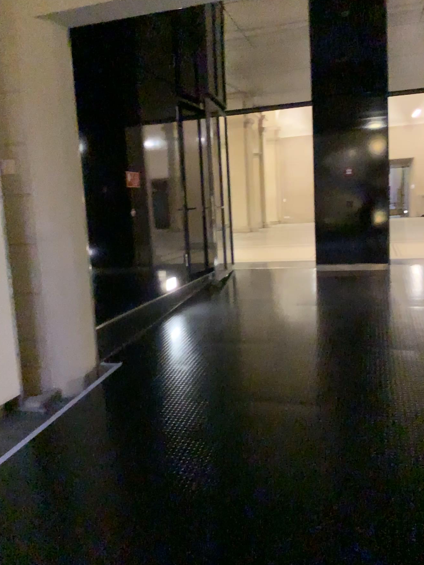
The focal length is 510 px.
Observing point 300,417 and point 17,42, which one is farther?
point 17,42

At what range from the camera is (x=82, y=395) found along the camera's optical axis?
3981 mm

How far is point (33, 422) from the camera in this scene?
364 centimetres

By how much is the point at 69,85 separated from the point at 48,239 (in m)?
1.24

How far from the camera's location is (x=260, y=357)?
170 inches

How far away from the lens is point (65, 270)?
13.6ft

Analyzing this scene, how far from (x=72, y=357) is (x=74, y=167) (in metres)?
1.55

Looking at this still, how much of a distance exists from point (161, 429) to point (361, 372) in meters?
1.63

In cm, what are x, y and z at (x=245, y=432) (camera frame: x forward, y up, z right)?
(311, -90, 20)

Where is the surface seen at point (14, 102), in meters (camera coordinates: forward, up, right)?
(3.97, 1.42, -1.55)

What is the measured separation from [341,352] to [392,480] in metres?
1.85

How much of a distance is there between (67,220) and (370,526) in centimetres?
304

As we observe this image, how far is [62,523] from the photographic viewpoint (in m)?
2.39

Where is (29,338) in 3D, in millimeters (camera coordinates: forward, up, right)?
(4280, -466, -1529)

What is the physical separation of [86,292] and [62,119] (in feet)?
4.59

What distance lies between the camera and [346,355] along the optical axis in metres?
4.27

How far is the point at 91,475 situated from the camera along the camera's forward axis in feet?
8.96

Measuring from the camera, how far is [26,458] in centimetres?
305

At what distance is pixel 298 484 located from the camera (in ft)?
8.38
